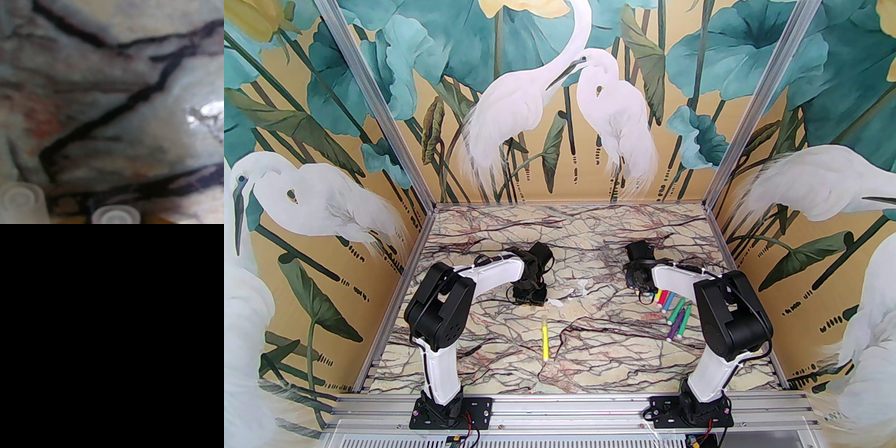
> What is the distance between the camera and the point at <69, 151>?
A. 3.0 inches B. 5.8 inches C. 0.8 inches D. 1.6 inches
A
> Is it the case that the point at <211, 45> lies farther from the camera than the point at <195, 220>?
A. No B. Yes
A
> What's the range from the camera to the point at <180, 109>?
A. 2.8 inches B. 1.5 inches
A
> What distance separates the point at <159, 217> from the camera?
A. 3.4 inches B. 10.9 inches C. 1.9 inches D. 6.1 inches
A
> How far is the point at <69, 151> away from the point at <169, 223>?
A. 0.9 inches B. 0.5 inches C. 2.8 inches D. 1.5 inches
D
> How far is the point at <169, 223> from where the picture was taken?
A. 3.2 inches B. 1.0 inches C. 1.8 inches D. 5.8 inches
A
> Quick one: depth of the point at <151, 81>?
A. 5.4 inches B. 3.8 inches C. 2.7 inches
C
